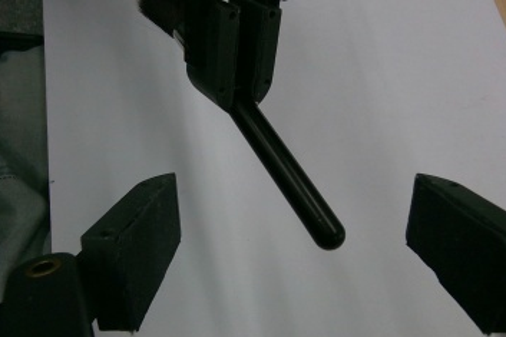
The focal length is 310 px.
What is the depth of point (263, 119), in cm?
12.8
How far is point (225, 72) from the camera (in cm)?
11.8
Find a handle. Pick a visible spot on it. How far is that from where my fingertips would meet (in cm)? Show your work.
Where the fingertips would meet: pixel (290, 190), depth: about 11.2 cm
Handle: pixel (310, 205), depth: about 11.2 cm
Forward = object depth - fingertip depth = 11.2 - 11.2 = 0.0 cm
Right of the fingertips: about 0.7 cm
Down from the fingertips: about 0.6 cm
Distance = sqrt(forward^2 + right^2 + down^2) = sqrt(0.0^2 + 0.7^2 + 0.6^2) = 0.9 cm
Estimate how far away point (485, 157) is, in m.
0.311
